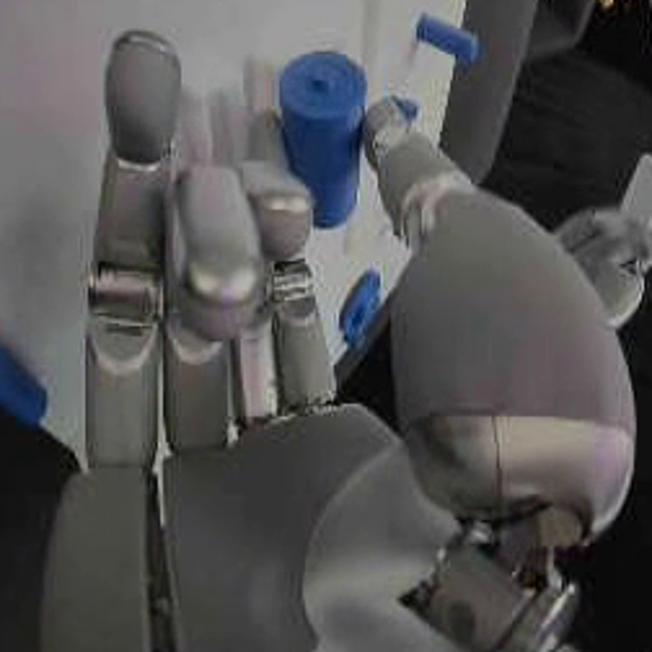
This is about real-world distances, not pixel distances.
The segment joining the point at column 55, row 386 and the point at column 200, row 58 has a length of 5.0 inches.
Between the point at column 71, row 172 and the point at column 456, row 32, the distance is 8.5 inches.
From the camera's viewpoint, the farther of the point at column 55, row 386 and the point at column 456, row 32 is the point at column 456, row 32.
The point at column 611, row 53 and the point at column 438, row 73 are 132.1 inches apart.
